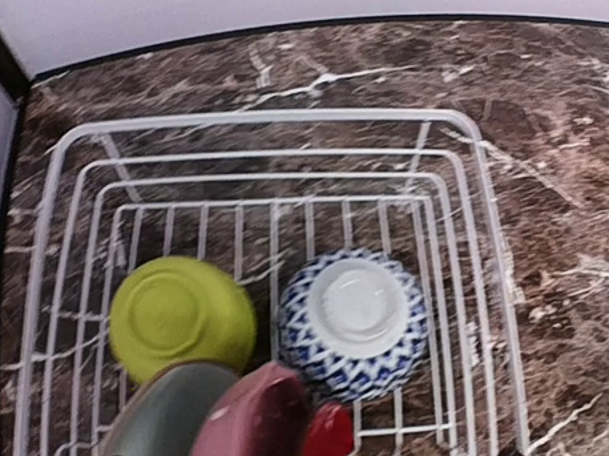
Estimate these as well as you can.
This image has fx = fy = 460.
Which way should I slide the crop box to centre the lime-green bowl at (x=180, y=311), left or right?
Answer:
left
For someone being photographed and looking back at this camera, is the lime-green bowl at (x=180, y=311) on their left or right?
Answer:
right
